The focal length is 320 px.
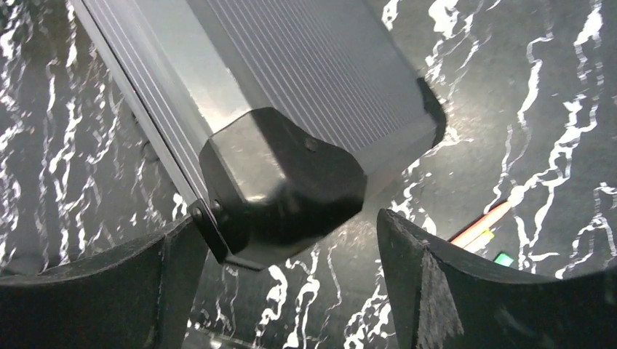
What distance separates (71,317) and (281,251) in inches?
2.89

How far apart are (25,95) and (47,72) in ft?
0.187

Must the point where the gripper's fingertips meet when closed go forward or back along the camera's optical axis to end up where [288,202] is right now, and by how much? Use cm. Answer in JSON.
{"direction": "back", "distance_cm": 3.3}

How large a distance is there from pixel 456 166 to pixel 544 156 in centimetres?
7.9

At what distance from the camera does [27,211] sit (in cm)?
48.7

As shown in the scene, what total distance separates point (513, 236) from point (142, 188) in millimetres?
447

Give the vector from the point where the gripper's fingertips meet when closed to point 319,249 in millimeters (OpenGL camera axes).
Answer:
(19, -66, -219)

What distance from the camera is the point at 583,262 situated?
0.980 feet

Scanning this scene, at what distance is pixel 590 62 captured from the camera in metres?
0.283

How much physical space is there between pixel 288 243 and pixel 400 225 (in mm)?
43

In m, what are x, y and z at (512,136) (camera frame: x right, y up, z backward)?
(0.198, 0.040, -0.305)

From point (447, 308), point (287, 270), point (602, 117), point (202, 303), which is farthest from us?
point (202, 303)

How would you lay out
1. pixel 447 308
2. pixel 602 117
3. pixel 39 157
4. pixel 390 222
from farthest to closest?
pixel 39 157, pixel 602 117, pixel 390 222, pixel 447 308

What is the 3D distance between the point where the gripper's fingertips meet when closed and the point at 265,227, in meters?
0.033

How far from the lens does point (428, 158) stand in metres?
0.327

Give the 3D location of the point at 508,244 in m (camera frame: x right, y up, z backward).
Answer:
(0.200, -0.067, -0.314)

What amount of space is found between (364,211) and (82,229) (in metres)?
0.412

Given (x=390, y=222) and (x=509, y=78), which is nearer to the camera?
(x=390, y=222)

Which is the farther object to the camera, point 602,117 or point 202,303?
point 202,303

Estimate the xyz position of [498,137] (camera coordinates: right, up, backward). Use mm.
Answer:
(187, 39, -308)

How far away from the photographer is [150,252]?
9.2 centimetres

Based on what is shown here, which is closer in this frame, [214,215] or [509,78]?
[214,215]

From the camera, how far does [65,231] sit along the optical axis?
469mm

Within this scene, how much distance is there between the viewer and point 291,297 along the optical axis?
1.253ft

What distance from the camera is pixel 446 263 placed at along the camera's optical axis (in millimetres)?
79

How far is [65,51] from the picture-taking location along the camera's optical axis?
1.440 feet

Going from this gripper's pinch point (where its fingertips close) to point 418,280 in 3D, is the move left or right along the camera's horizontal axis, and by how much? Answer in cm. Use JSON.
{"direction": "right", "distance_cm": 4.1}
